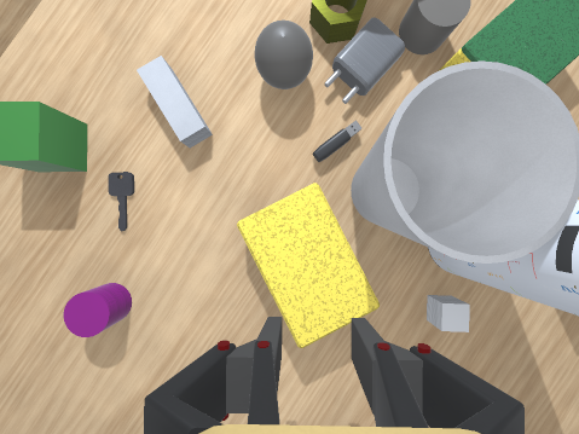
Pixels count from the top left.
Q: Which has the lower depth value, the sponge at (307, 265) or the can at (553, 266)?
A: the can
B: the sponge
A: A
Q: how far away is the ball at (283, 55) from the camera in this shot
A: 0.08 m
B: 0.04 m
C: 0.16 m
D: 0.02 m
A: C
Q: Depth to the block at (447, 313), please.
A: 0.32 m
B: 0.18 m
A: B
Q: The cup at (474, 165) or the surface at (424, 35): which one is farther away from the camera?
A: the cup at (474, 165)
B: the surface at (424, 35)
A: B
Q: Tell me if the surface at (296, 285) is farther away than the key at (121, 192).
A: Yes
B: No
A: B
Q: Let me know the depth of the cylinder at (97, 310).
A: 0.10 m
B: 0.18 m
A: B
